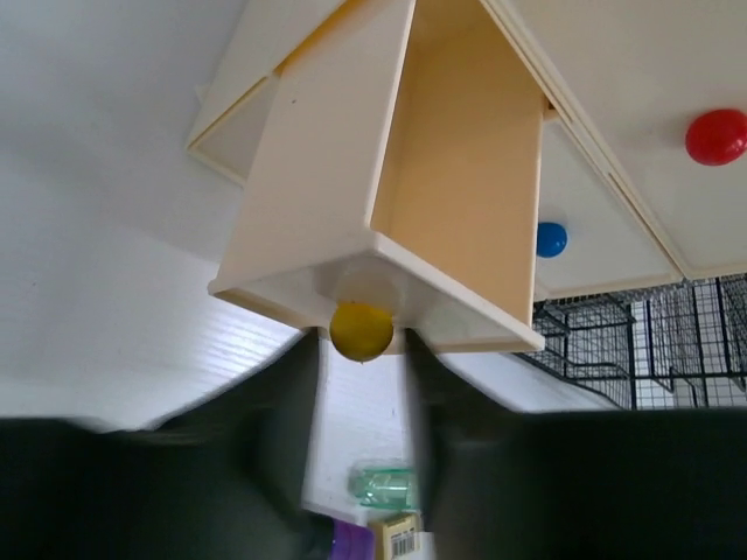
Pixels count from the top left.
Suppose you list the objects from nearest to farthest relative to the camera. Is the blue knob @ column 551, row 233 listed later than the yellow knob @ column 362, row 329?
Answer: yes
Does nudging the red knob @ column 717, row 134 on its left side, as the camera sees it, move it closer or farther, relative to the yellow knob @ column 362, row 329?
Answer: farther
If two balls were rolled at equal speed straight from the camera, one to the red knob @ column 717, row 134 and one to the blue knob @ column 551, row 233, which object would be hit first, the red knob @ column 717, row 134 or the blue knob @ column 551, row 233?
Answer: the red knob
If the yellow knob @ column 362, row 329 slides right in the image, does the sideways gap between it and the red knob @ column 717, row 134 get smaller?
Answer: yes
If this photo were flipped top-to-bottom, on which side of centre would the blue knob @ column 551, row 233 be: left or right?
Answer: right
